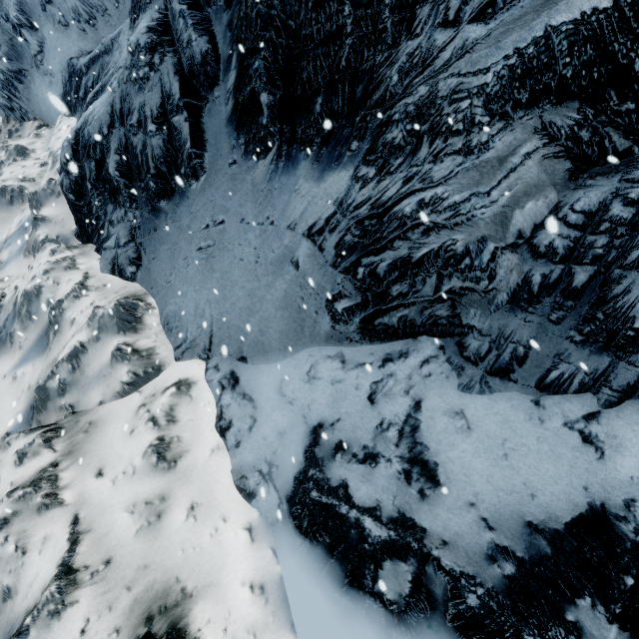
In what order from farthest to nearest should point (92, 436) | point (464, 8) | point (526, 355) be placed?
point (92, 436)
point (464, 8)
point (526, 355)

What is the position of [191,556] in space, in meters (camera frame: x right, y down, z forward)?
(-1.43, 2.65, 3.57)

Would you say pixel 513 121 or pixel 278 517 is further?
pixel 278 517

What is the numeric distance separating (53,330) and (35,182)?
887 cm

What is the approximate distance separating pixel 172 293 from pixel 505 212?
209 inches

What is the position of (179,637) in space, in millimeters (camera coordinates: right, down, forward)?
(-1334, 3025, 3039)

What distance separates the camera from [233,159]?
5.93 meters

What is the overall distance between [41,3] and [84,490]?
21.9 metres

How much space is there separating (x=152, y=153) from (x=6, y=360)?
5168 millimetres

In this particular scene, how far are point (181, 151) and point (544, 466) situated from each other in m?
7.52

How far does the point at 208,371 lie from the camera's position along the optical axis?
195 inches

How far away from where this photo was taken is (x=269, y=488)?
384 cm

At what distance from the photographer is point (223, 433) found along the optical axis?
4.36 metres

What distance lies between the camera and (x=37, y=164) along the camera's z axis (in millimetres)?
11898

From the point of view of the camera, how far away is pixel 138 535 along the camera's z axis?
3693mm

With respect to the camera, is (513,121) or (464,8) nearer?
(513,121)

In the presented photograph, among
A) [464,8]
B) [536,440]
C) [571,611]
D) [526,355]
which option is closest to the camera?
[571,611]

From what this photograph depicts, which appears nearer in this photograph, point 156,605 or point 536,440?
point 536,440

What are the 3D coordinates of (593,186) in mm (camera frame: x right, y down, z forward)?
(2384, -1159, 2779)

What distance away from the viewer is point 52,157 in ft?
39.1

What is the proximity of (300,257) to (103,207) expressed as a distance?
576cm

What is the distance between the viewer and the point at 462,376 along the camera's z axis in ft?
11.3

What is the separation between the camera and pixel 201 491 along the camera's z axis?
3986 mm
